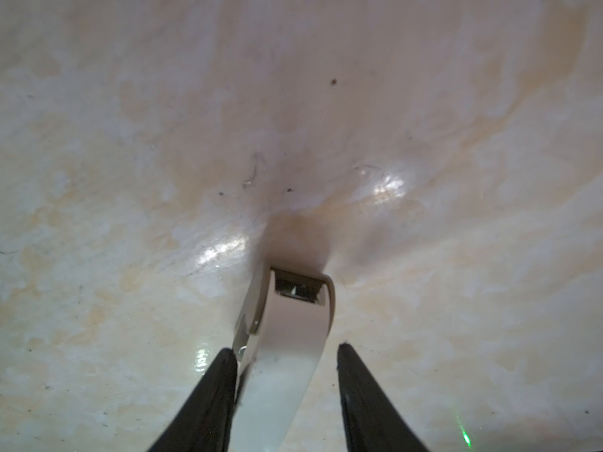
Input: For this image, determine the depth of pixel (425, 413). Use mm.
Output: Depth: 164 millimetres.
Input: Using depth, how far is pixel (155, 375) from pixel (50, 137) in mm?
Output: It comes to 127 millimetres.
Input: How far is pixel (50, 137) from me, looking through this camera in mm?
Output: Roughly 79 millimetres.
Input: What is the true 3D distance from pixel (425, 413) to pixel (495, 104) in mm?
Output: 167 millimetres
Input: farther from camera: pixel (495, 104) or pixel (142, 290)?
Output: Farther: pixel (142, 290)
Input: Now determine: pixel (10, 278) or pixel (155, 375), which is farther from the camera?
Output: It's pixel (155, 375).
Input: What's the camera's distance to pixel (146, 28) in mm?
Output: 66 millimetres, roughly.
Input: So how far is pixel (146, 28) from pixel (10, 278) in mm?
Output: approx 123 millimetres
